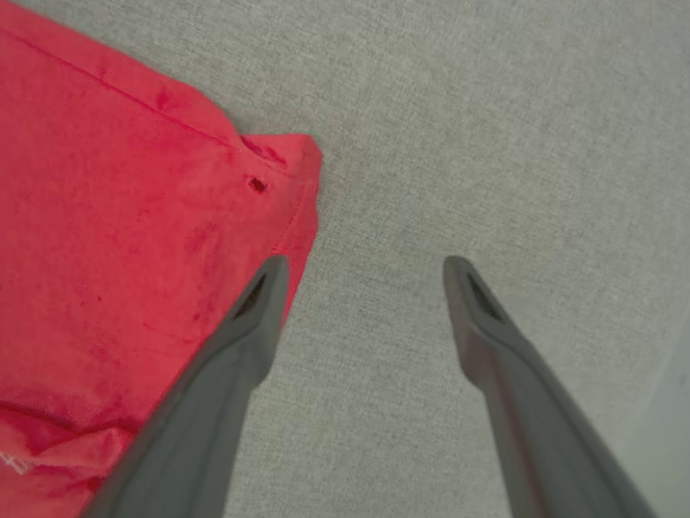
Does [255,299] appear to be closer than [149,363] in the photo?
Yes

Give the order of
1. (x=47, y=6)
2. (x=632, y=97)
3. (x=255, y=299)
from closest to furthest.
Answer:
(x=255, y=299) < (x=47, y=6) < (x=632, y=97)

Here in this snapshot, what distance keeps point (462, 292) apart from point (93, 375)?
16.2cm

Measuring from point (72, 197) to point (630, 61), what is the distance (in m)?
0.28

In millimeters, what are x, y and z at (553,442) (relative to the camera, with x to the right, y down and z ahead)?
(34, 30, 63)

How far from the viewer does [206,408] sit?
0.07 metres

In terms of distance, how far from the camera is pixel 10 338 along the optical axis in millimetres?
163

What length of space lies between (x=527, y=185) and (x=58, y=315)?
0.23 meters

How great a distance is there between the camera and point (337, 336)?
19.2cm

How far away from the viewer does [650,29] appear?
202 millimetres

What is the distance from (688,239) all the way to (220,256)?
275 millimetres

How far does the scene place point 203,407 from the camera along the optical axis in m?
0.07

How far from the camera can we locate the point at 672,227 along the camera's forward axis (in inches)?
8.86

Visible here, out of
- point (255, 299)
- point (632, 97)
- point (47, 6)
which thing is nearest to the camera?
point (255, 299)

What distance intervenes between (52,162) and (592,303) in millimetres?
275

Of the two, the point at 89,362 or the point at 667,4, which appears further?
the point at 667,4

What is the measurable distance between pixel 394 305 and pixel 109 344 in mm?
128

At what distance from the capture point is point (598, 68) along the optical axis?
19.6 centimetres

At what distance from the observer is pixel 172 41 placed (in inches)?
6.15

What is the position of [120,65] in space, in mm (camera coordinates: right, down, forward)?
(-89, -76, 152)

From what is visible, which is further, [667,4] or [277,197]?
[667,4]

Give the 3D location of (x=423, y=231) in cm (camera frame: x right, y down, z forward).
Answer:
(3.9, -1.4, 19.0)

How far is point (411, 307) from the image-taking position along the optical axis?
0.20 meters
